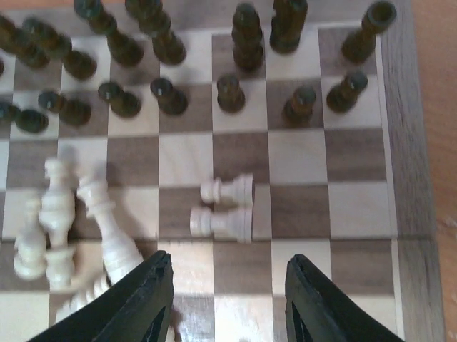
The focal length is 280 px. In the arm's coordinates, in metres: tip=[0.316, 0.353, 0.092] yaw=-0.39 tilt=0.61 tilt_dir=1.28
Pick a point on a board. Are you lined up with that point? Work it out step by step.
Board: at (343, 192)
Where the gripper would land, going straight down: (240, 243)
Gap right in the image ≈ 0.055 m
Gap up in the image ≈ 0.027 m
Image right, in the arm's axes = (cos(yaw), sin(yaw)) = (cos(-0.39), sin(-0.39)) = (0.925, -0.380)
Image up, in the arm's axes = (-sin(yaw), cos(yaw)) = (0.380, 0.925)
Move = gap right × image right + gap up × image up = 0.055 × (0.925, -0.380) + 0.027 × (0.380, 0.925) = (0.061, 0.004) m
Target = tip + move = (0.316, 0.353) + (0.061, 0.004) = (0.377, 0.357) m
Distance to move = √(0.061² + 0.004²) = 0.061 m
Lined up (within 0.02 m)? 0.061 ≥ 0.02, so no
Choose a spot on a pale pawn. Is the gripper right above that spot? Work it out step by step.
Pale pawn: at (237, 192)
Where the gripper would land, going straight down: (240, 243)
Gap right in the image ≈ 0.000 m
Gap up in the image ≈ 0.027 m
Image right, in the arm's axes = (cos(yaw), sin(yaw)) = (cos(-0.39), sin(-0.39)) = (0.925, -0.380)
Image up, in the arm's axes = (-sin(yaw), cos(yaw)) = (0.380, 0.925)
Move = gap right × image right + gap up × image up = 0.000 × (0.925, -0.380) + 0.027 × (0.380, 0.925) = (0.010, 0.025) m
Target = tip + move = (0.316, 0.353) + (0.010, 0.025) = (0.326, 0.378) m
Distance to move = √(0.010² + 0.025²) = 0.027 m
Lined up (within 0.02 m)? 0.027 ≥ 0.02, so no
